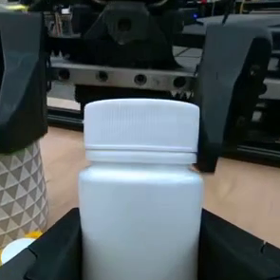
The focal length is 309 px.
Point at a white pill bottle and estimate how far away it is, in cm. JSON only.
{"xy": [141, 207], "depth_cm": 8.0}
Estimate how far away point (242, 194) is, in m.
0.440
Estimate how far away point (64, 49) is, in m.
0.165
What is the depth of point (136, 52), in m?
0.162
